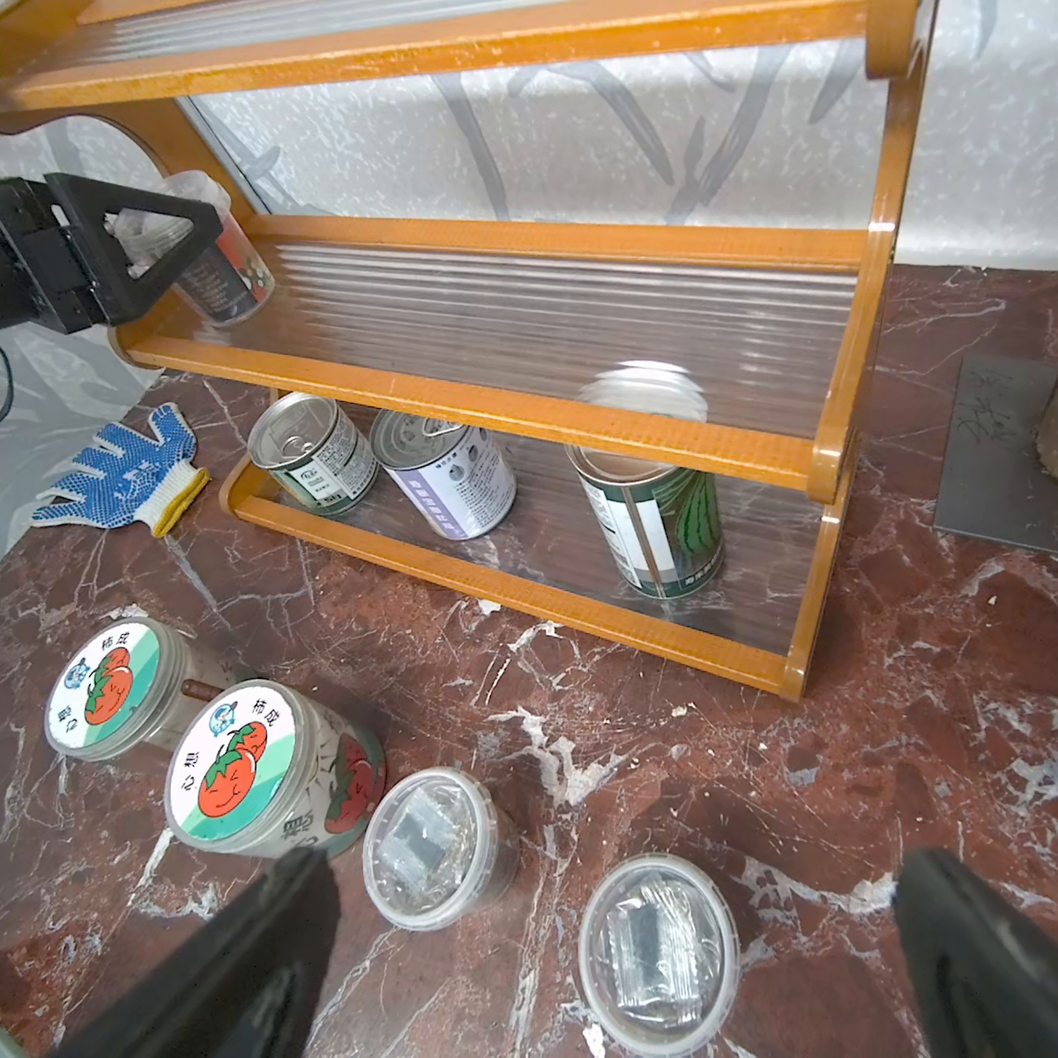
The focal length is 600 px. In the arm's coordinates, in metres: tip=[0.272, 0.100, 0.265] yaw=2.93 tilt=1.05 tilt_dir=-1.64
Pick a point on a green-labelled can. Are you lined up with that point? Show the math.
Green-labelled can: at (652, 501)
Going straight down, the gripper lands at: (725, 918)
Gap right in the image ≈ -0.016 m
Gap up in the image ≈ 0.167 m
Image right, in the arm's axes = (cos(yaw), sin(yaw)) = (cos(2.93), sin(2.93)) = (-0.978, 0.210)
Image up, in the arm's axes = (-sin(yaw), cos(yaw)) = (-0.210, -0.978)
Move = gap right × image right + gap up × image up = -0.016 × (-0.978, 0.210) + 0.167 × (-0.210, -0.978) = (-0.019, -0.167) m
Goal = tip + move = (0.272, 0.100) + (-0.019, -0.167) = (0.253, -0.067) m
Length of the move = √((-0.019)² + (-0.167)²) = 0.168 m
Lined up (within 0.02 m)? 0.168 ≥ 0.02, so no
